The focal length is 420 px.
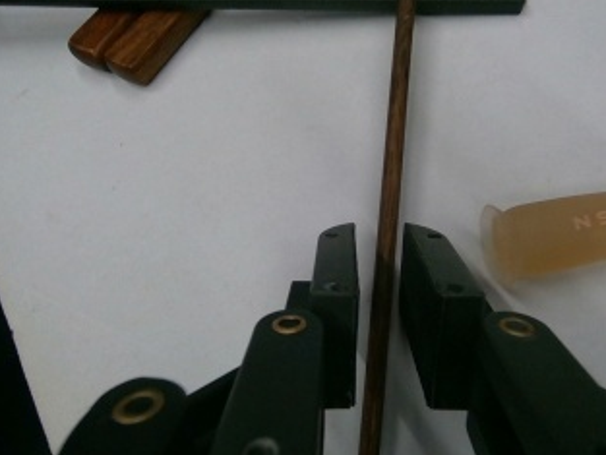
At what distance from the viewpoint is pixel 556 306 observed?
0.101 metres

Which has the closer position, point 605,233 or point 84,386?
point 605,233

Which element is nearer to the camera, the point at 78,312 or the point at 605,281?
the point at 605,281

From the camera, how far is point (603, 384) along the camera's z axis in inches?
3.65

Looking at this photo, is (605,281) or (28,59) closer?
(605,281)

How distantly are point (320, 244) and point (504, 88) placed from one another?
8.5 centimetres

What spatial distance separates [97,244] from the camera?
0.133 meters

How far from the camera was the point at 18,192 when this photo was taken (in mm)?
147

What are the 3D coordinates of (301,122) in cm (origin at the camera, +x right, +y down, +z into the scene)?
(0.0, -3.4, 13.6)

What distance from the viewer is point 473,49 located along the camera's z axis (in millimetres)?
134

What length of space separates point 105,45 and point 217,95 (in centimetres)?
4.5

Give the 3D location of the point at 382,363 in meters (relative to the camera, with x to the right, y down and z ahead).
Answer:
(0.017, 0.029, 0.088)

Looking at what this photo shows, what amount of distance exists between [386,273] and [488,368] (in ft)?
0.109

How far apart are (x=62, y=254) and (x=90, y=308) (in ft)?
0.070

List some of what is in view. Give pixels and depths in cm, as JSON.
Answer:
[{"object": "brown chopstick", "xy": [390, 138], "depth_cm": 12.2}]

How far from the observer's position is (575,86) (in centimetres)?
12.2

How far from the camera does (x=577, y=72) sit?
0.404ft

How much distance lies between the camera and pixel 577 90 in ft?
0.397
